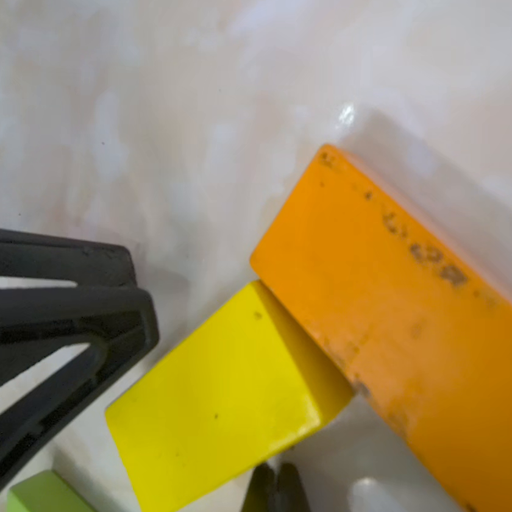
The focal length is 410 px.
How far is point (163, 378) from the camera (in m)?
0.10
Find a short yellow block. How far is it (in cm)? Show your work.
Pixel: (248, 388)
Endpoints: (165, 356), (259, 463)
Size in the image = sqrt((259 - 165)**2 + (463 - 356)**2) = 142 px
True size ~ 3.0 cm
Distance from the camera = focal length * true size / size in the image = 410 * 3.0 / 142 = 8.7 cm
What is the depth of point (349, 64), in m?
0.09
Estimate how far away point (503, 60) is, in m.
0.07
